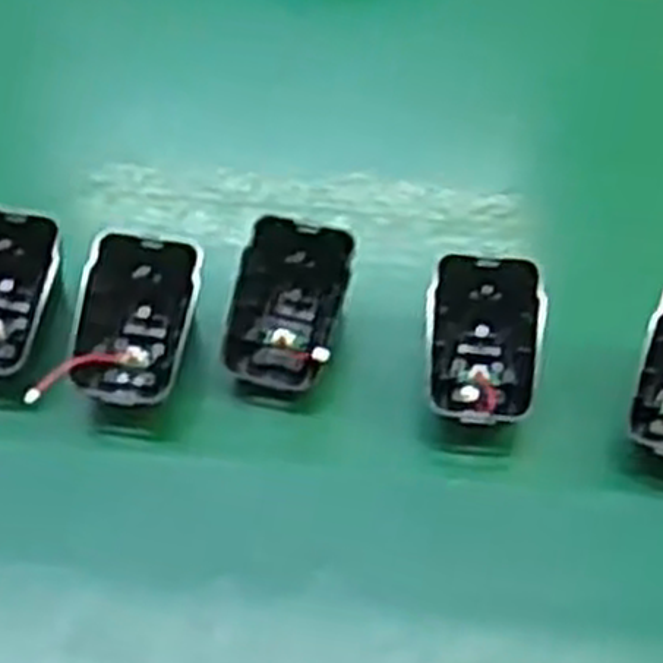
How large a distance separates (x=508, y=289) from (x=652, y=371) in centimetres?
6.6

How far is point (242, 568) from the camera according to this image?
430 millimetres

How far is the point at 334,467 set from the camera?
18.41 inches

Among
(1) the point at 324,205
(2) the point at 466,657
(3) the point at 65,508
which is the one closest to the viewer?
(2) the point at 466,657

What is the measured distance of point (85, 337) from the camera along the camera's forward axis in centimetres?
46.4

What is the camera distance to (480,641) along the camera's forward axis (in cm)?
41.1

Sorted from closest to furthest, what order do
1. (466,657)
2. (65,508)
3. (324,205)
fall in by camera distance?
(466,657) → (65,508) → (324,205)

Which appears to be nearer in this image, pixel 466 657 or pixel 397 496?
pixel 466 657

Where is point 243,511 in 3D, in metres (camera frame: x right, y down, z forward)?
(-0.034, 0.071, 0.450)

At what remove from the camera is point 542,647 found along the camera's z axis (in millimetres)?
414

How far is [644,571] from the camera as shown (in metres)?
0.44

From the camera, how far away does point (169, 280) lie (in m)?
0.48

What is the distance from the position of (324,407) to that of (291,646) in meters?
0.12

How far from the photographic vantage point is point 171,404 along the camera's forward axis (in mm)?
477

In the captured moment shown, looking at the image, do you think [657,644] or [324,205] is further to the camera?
[324,205]

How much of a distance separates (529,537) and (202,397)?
146mm

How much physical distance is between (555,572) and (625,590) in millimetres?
28

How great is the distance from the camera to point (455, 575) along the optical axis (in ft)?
1.42

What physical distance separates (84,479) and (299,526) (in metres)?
0.09

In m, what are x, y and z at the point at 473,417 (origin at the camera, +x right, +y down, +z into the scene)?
(0.056, 0.034, 0.449)

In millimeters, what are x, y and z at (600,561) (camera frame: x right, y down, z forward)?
(106, 90, 444)

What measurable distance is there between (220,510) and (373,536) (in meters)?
0.06

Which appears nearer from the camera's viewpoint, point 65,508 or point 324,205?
point 65,508
